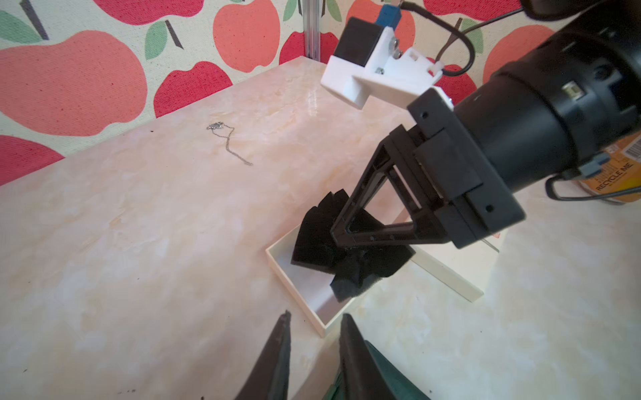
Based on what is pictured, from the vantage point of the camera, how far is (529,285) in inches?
8.85

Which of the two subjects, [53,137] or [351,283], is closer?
[351,283]

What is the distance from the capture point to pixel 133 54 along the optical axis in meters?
0.388

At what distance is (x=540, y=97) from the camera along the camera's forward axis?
9.3cm

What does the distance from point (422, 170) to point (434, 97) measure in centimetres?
3.4

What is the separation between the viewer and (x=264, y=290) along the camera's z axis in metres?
0.221

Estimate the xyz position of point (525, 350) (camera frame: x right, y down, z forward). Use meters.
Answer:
(0.177, 0.124, 0.189)

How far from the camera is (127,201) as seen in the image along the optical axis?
0.962 ft

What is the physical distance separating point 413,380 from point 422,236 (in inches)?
5.08

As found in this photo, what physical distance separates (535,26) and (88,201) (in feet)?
2.364

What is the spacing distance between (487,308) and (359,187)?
0.583 ft

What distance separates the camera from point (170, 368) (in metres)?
0.182

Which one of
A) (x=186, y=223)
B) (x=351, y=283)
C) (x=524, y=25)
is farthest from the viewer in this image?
(x=524, y=25)

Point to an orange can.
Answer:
[621, 169]

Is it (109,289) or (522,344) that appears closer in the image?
(522,344)

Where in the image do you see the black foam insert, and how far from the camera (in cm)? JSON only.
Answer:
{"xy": [321, 242], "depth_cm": 17.8}

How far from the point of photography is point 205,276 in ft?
0.754

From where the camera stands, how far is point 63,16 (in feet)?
1.037

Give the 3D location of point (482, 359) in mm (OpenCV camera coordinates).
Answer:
(137, 128, 185)
